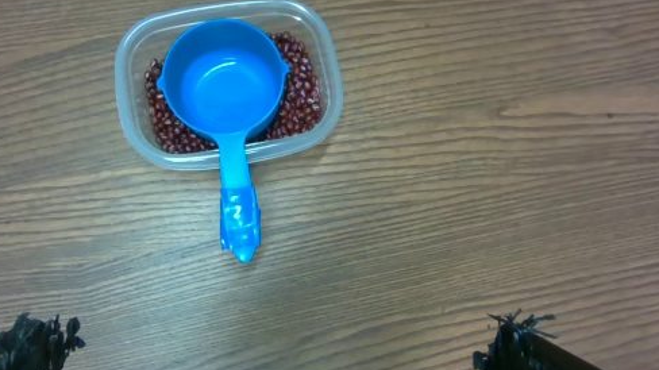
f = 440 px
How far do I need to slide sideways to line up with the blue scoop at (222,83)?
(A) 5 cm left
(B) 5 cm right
A
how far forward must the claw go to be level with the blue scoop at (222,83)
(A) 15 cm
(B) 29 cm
B
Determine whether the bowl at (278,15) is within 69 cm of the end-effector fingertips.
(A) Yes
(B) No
A
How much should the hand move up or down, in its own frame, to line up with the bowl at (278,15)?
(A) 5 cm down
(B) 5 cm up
B
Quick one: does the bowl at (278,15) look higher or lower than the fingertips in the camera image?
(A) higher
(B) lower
A
